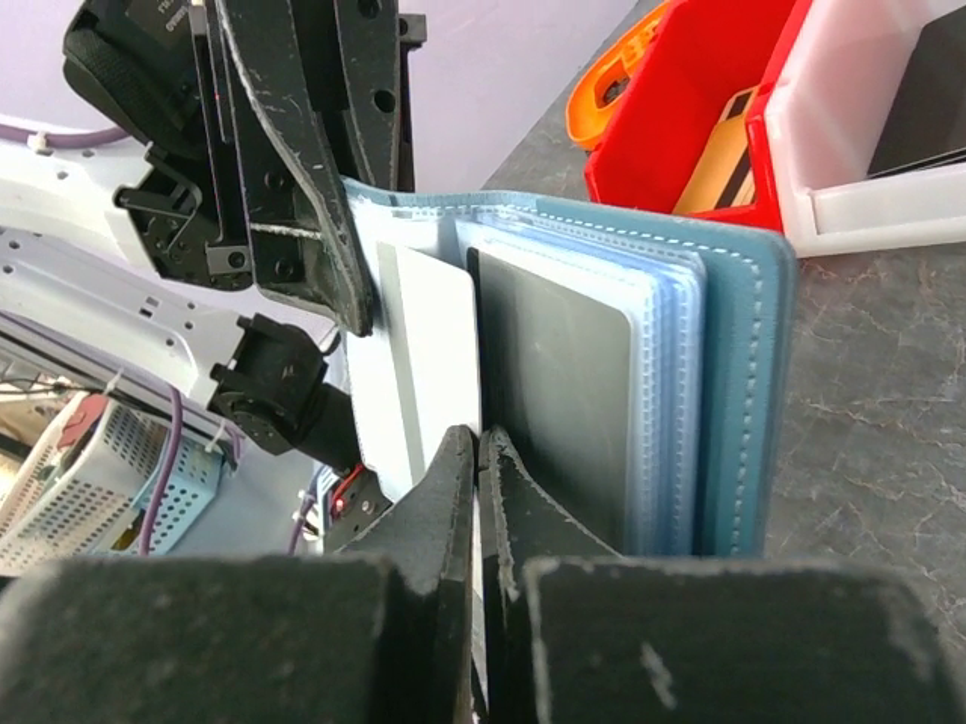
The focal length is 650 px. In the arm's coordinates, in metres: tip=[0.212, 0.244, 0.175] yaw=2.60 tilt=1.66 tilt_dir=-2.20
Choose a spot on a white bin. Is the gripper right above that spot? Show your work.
White bin: pixel (936, 189)
Going straight down, the gripper lands at: (478, 437)
Offset right in the picture: about 0.119 m
Offset up in the picture: about 0.128 m
Picture right, in the arm's axes = (cos(yaw), sin(yaw)) = (cos(2.60), sin(2.60)) = (-0.857, 0.516)
Picture up, in the arm's axes = (-sin(yaw), cos(yaw)) = (-0.516, -0.857)
Move = offset right * picture right + offset up * picture up = 0.119 * (-0.857, 0.516) + 0.128 * (-0.516, -0.857) = (-0.168, -0.048) m
New position = tip + move = (0.212, 0.244) + (-0.168, -0.048) = (0.044, 0.196) m
Distance to move = sqrt((-0.168)^2 + (-0.048)^2) = 0.175 m
Lined up (within 0.02 m)? 0.175 >= 0.02, so no
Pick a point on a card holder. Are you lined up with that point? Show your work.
Card holder: pixel (752, 362)
Going straight down, the gripper lands at: (478, 437)
Offset right in the picture: about 0.064 m
Offset up in the picture: about -0.031 m, ignoring height (the point only appears above the landing spot because of the viewpoint)
Picture right, in the arm's axes = (cos(yaw), sin(yaw)) = (cos(2.60), sin(2.60)) = (-0.857, 0.516)
Picture up, in the arm's axes = (-sin(yaw), cos(yaw)) = (-0.516, -0.857)
Move = offset right * picture right + offset up * picture up = 0.064 * (-0.857, 0.516) + (-0.031) * (-0.516, -0.857) = (-0.039, 0.060) m
New position = tip + move = (0.212, 0.244) + (-0.039, 0.060) = (0.173, 0.304) m
Distance to move = sqrt((-0.039)^2 + 0.060^2) = 0.072 m
Lined up (within 0.02 m)? 0.072 >= 0.02, so no
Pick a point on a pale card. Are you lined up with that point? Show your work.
Pale card: pixel (435, 340)
Going straight down, the gripper lands at: (478, 437)
Offset right in the picture: about 0.004 m
Offset up in the picture: about 0.014 m
Picture right, in the arm's axes = (cos(yaw), sin(yaw)) = (cos(2.60), sin(2.60)) = (-0.857, 0.516)
Picture up, in the arm's axes = (-sin(yaw), cos(yaw)) = (-0.516, -0.857)
Move = offset right * picture right + offset up * picture up = 0.004 * (-0.857, 0.516) + 0.014 * (-0.516, -0.857) = (-0.011, -0.010) m
New position = tip + move = (0.212, 0.244) + (-0.011, -0.010) = (0.201, 0.234) m
Distance to move = sqrt((-0.011)^2 + (-0.010)^2) = 0.015 m
Lined up (within 0.02 m)? 0.015 < 0.02, so yes
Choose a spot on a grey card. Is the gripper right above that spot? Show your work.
Grey card: pixel (551, 391)
Going straight down, the gripper lands at: (478, 437)
Offset right in the picture: about 0.030 m
Offset up in the picture: about -0.013 m, ignoring height (the point only appears above the landing spot because of the viewpoint)
Picture right, in the arm's axes = (cos(yaw), sin(yaw)) = (cos(2.60), sin(2.60)) = (-0.857, 0.516)
Picture up, in the arm's axes = (-sin(yaw), cos(yaw)) = (-0.516, -0.857)
Move = offset right * picture right + offset up * picture up = 0.030 * (-0.857, 0.516) + (-0.013) * (-0.516, -0.857) = (-0.019, 0.027) m
New position = tip + move = (0.212, 0.244) + (-0.019, 0.027) = (0.193, 0.271) m
Distance to move = sqrt((-0.019)^2 + 0.027^2) = 0.033 m
Lined up (within 0.02 m)? 0.033 >= 0.02, so no
